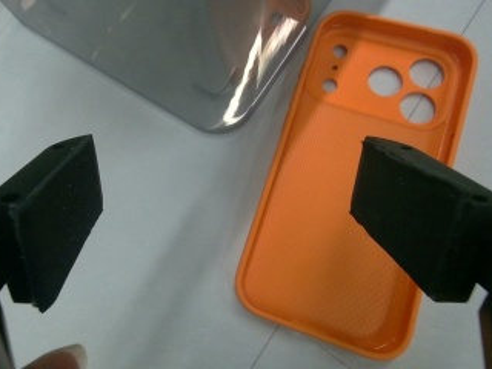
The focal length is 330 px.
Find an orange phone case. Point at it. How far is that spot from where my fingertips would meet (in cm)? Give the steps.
Where the fingertips would meet: pixel (219, 169), depth: about 10.8 cm
Orange phone case: pixel (323, 283), depth: about 14.9 cm
Forward = object depth - fingertip depth = 14.9 - 10.8 = 4.1 cm
Right of the fingertips: about 4.9 cm
Down from the fingertips: about 4.9 cm
Distance = sqrt(forward^2 + right^2 + down^2) = sqrt(4.1^2 + 4.9^2 + 4.9^2) = 8.1 cm
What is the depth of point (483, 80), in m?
0.165
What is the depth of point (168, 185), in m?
0.169
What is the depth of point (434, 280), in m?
0.075
